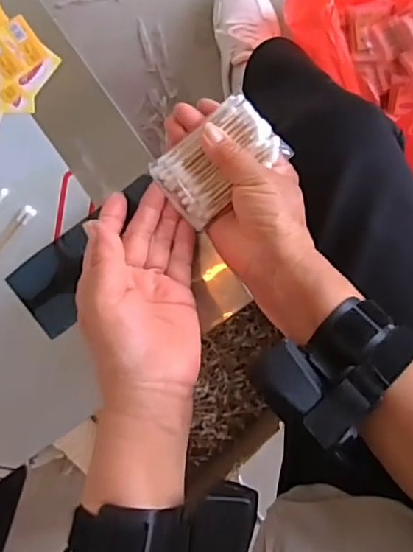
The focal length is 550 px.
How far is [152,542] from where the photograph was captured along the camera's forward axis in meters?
0.32

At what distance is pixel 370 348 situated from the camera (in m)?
0.33

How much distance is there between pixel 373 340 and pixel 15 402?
28.2cm

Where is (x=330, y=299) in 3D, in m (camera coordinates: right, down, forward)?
(0.079, 0.015, 0.347)

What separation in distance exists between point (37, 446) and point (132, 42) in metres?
0.64

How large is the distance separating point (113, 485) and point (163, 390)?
5.5cm

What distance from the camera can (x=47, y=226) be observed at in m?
0.44

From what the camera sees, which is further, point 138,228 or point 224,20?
point 224,20

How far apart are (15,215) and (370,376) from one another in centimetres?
28.8

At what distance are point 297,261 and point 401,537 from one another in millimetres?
175

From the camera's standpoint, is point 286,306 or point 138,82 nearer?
point 286,306

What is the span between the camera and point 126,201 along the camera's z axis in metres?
0.42

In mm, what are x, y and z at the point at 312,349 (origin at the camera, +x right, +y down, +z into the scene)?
(67, 45, 345)

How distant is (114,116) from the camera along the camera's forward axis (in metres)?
0.42

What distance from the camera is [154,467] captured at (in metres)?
0.33

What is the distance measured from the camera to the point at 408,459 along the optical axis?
0.32 m

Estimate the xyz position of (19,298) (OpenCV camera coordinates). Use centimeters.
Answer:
(-14.1, 1.5, 45.1)

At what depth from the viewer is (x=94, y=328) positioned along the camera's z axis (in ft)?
1.12

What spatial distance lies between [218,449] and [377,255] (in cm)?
56.7

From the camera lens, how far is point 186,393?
35.0cm

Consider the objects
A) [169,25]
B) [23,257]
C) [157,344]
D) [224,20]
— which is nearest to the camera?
[157,344]

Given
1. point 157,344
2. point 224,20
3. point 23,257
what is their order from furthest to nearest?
point 224,20 → point 23,257 → point 157,344

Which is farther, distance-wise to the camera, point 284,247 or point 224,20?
point 224,20
